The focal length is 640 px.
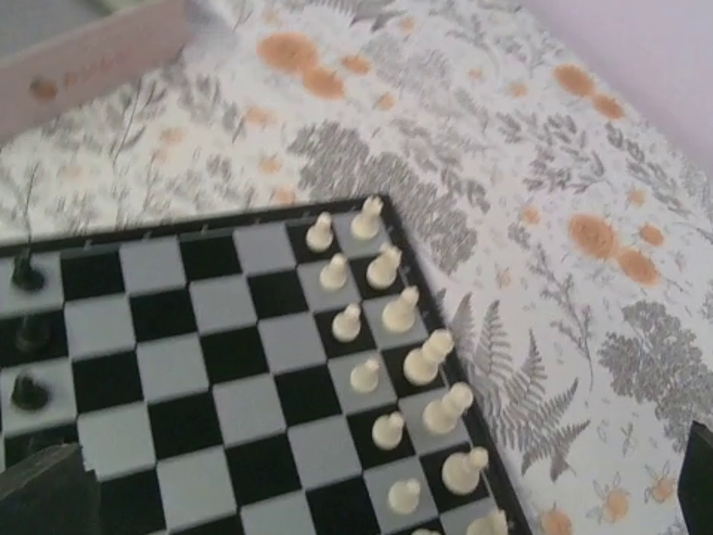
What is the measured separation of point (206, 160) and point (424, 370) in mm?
206

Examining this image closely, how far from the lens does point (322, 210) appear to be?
16.33 inches

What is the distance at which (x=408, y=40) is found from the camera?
0.554 meters

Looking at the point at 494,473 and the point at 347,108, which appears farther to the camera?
the point at 347,108

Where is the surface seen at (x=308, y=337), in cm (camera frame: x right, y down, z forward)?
(-2.6, 3.9, 36.5)

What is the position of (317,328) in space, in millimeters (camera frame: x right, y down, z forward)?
(-22, 35, 369)

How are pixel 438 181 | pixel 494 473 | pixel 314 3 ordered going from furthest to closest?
pixel 314 3, pixel 438 181, pixel 494 473

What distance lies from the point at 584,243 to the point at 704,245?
113 millimetres

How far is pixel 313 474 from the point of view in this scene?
12.82 inches

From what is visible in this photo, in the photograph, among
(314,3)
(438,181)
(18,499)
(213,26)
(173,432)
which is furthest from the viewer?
(314,3)

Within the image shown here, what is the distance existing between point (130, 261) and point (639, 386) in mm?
328

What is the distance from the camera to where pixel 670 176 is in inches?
21.05

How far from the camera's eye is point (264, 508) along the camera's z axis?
0.313 metres

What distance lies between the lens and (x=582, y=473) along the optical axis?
1.225 feet

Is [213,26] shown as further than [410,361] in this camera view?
Yes

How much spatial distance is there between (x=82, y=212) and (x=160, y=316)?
0.095m

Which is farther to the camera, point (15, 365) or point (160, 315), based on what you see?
point (160, 315)

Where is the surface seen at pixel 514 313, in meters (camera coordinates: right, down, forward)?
(0.106, 0.031, 0.423)

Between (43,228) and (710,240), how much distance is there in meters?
0.488

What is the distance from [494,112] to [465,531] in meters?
0.338

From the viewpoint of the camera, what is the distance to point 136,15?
0.424 metres

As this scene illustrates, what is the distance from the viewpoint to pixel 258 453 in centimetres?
32.5

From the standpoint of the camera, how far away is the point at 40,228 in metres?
0.384
